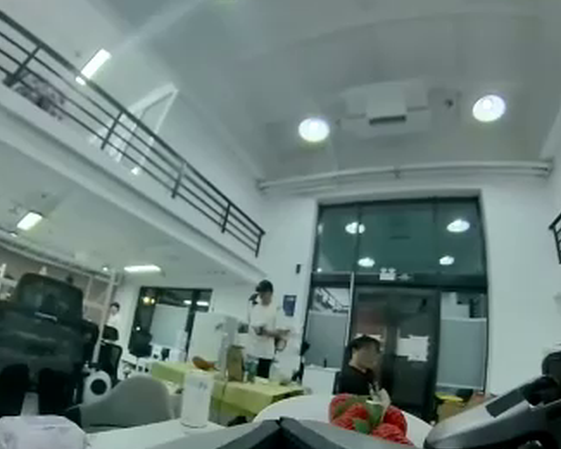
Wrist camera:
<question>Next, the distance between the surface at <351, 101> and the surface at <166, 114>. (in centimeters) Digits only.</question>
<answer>320.8</answer>
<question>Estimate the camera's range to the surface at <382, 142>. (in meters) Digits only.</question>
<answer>5.638</answer>
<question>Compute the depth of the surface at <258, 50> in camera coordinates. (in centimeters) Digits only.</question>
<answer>440.2</answer>
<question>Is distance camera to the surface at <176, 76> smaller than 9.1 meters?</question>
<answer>yep</answer>
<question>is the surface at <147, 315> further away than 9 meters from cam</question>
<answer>nope</answer>
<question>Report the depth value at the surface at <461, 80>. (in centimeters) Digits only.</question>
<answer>415.9</answer>
